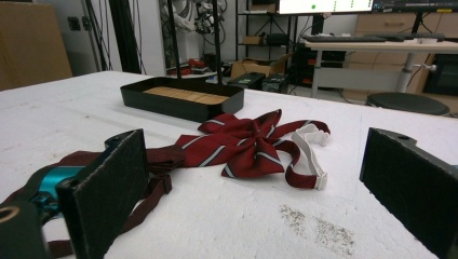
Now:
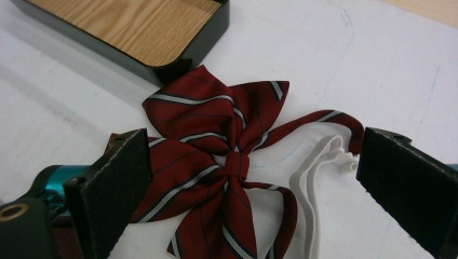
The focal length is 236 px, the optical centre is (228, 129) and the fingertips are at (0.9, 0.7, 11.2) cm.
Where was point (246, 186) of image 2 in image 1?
[267, 142]
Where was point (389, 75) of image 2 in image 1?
[336, 118]
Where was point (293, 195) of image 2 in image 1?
[295, 143]
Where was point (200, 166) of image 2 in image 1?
[237, 141]
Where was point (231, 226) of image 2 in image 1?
[264, 150]
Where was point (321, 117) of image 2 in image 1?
[303, 124]
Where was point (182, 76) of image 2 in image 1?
[221, 114]
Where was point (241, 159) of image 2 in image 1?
[262, 133]
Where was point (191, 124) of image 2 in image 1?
[229, 128]
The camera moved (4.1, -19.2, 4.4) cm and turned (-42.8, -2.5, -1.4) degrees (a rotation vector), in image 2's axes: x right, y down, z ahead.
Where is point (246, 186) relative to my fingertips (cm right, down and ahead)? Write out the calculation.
Same point in image 1: (267, 142)
Lens distortion: small
Corrected for the turn = (267, 142) rotated by (42.8, 2.5, 1.4) degrees = (294, -66)
Disparity in y = -66 − 186 = -252 px
Pixels from centre = -66 − 129 = -195 px
Depth = (focal length × move down − pixels from centre × move ahead) ÷ disparity = (236 × (-19.2) − (-195) × 4.4) ÷ (-252) = (-4531.2 − (-858)) ÷ (-252) = -3673.2 ÷ (-252) = 14.6 cm
Right of the camera = (x − centre x) × depth ÷ focal length = (246 − 228) × 14.6 ÷ 236 = 1.1 cm
Down from the camera = (y − centre y) × depth ÷ focal length = (186 − 129) × 14.6 ÷ 236 = 3.5 cm
Offset = (right, down, depth) − fingertips = (1.1, 3.5, 14.6) − (0.9, 0.7, 11.2) = (0.2, 2.8, 3.4) cm
Would closing now pinch that exact spot? no
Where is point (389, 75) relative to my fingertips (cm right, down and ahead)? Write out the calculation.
Same point in image 1: (336, 118)
Lens distortion: small
Corrected for the turn = (336, 118) rotated by (42.8, 2.5, 1.4) degrees = (402, -110)
Disparity in y = -110 − 75 = -185 px
Pixels from centre = -110 − 129 = -239 px
Depth = (focal length × move down − pixels from centre × move ahead) ÷ disparity = (236 × (-19.2) − (-239) × 4.4) ÷ (-185) = (-4531.2 − (-1051.6)) ÷ (-185) = -3479.6 ÷ (-185) = 18.8 cm
Right of the camera = (x − centre x) × depth ÷ focal length = (389 − 228) × 18.8 ÷ 236 = 12.8 cm
Down from the camera = (y − centre y) × depth ÷ focal length = (75 − 129) × 18.8 ÷ 236 = -4.3 cm
Offset = (right, down, depth) − fingertips = (12.8, -4.3, 18.8) − (0.9, 0.7, 11.2) = (11.9, -5.0, 7.6) cm
Would closing now pinch that exact spot? no
